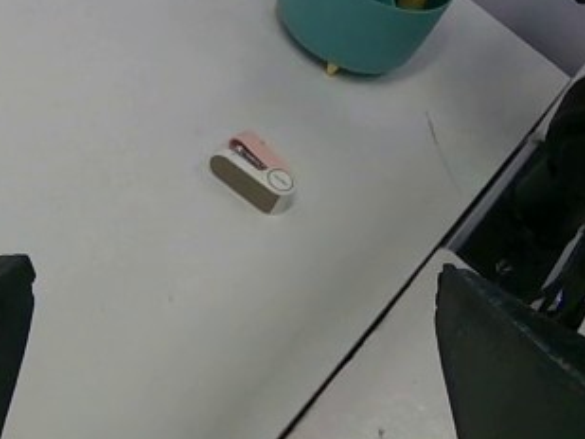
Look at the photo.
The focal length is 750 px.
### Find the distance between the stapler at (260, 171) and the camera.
550 mm

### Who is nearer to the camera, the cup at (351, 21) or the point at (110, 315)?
The point at (110, 315)

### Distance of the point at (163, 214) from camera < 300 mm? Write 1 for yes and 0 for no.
0

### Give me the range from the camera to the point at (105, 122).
552 mm

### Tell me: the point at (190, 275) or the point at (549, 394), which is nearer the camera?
The point at (549, 394)

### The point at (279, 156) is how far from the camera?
569 mm

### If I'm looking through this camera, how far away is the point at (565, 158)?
559 mm

